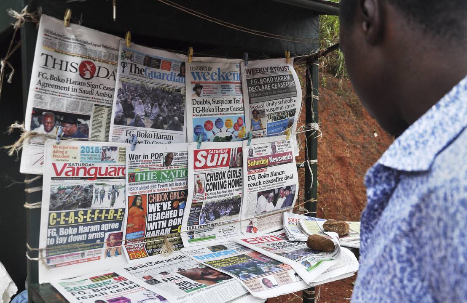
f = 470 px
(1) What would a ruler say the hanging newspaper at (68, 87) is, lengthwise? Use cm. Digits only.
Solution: 37.5
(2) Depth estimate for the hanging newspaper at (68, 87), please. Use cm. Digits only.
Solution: 116.8
